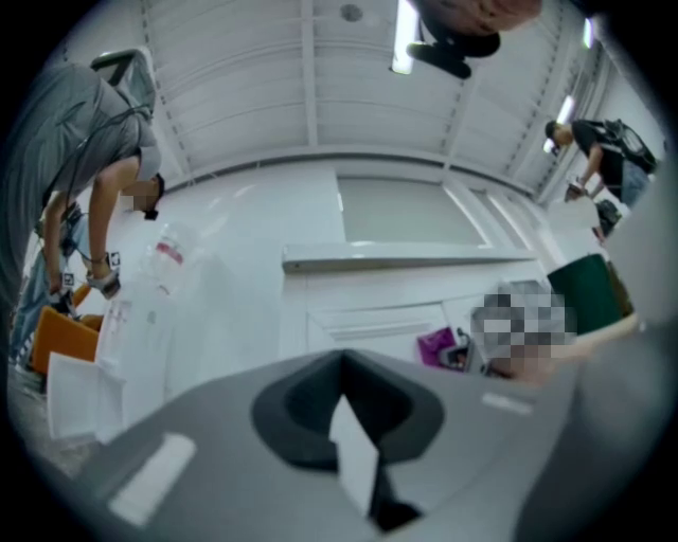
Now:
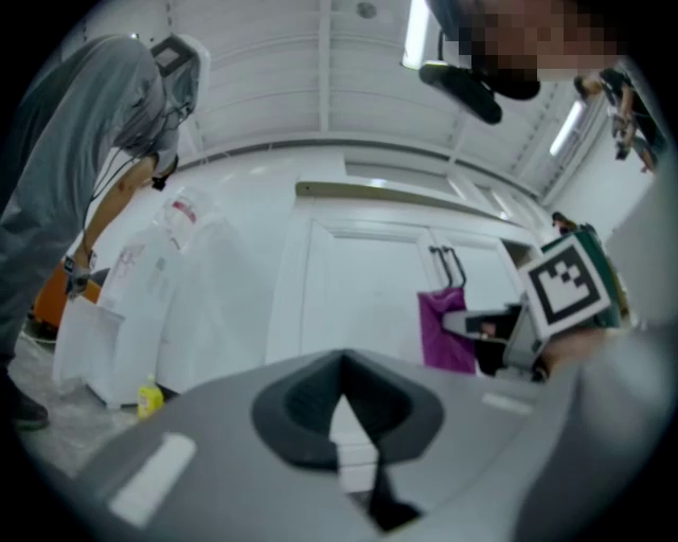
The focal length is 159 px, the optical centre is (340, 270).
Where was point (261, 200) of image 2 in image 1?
[250, 230]
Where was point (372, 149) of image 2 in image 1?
[364, 162]
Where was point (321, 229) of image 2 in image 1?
[318, 329]
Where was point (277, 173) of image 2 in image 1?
[266, 195]
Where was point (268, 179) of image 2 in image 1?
[257, 203]
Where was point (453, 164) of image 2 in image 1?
[448, 170]
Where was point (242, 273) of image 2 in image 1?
[237, 318]
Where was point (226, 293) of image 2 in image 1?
[223, 341]
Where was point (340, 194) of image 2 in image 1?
[337, 268]
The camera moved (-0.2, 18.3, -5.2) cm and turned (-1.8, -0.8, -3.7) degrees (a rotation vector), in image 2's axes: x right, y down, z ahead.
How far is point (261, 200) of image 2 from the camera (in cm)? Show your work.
In image 1: (250, 230)
Lens distortion: too large to triangulate
Depth by eye: about 115.7 cm
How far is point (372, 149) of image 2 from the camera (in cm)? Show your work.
In image 1: (364, 162)
Lens distortion: too large to triangulate
Depth by eye: about 176.7 cm
